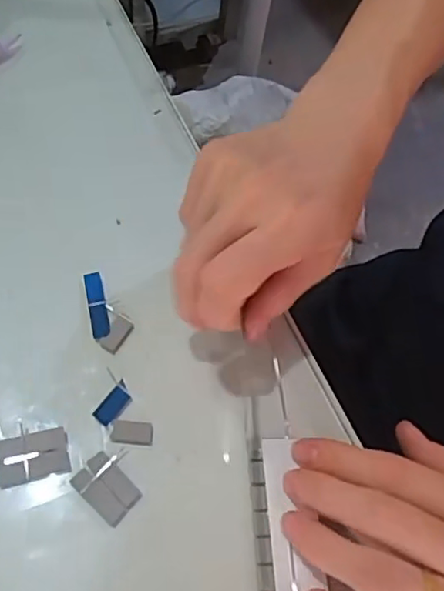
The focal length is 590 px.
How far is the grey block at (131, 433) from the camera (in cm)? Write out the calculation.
Edges: (110, 430), (153, 435)
True size ≈ 2.0 cm
Apparent size = √((153 - 110)² + (435 - 430)²) = 43 px
Depth = focal length × true size / apparent size = 590 × 2.0 / 43 = 27.4 cm
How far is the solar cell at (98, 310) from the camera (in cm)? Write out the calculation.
Edges: (91, 272), (102, 338)
True size ≈ 3.6 cm
Apparent size = √((102 - 91)² + (338 - 272)²) = 67 px
Depth = focal length × true size / apparent size = 590 × 3.6 / 67 = 31.7 cm
